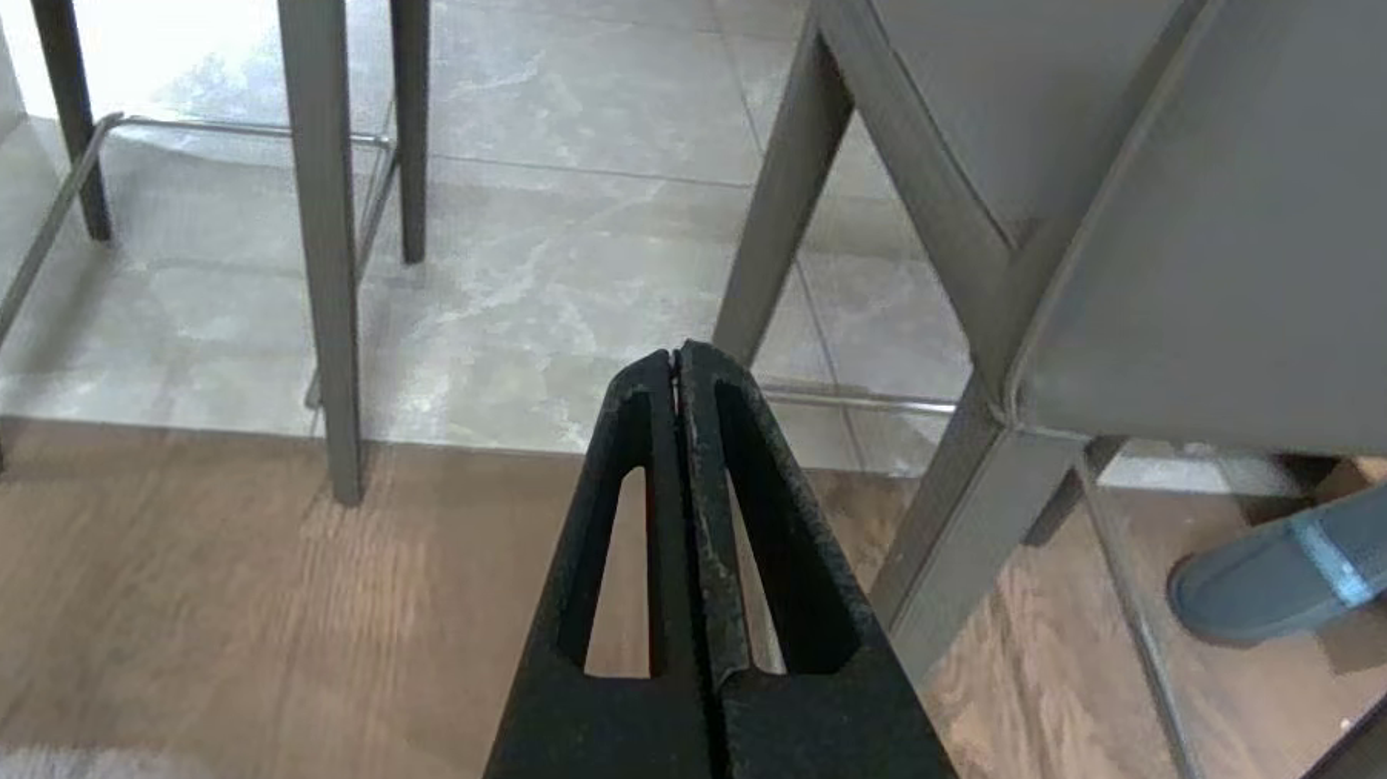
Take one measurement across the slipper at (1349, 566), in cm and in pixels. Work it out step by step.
Physical size ~ 10.4 cm
Edges: (1326, 502), (1363, 605)
Size in pixels = sqrt((1363 - 1326)**2 + (605 - 502)**2) = 109 px
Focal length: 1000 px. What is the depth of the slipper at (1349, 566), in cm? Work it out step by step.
Distance from the camera = focal length * physical size / size in pixels = 1000 * 10.4 / 109 = 95.4 cm
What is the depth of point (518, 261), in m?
1.347
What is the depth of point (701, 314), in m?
1.321
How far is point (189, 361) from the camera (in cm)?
111.1
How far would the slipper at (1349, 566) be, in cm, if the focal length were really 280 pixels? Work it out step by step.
Distance from the camera = focal length * physical size / size in pixels = 280 * 10.4 / 109 = 26.7 cm
